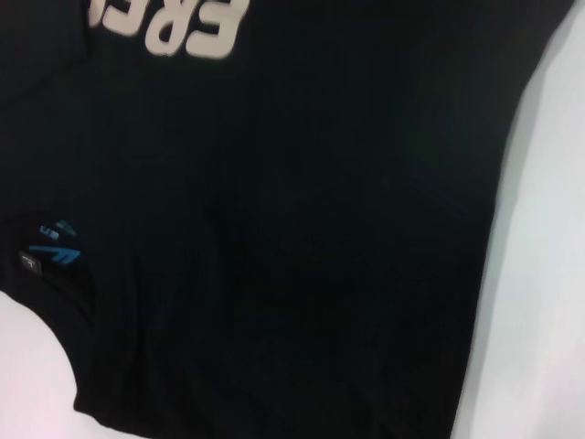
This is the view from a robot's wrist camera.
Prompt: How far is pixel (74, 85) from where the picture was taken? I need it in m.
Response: 0.375 m

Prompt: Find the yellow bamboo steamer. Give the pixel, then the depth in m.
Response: No yellow bamboo steamer in view, so I can't say.

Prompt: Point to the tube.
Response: The camera can't see the tube from here.

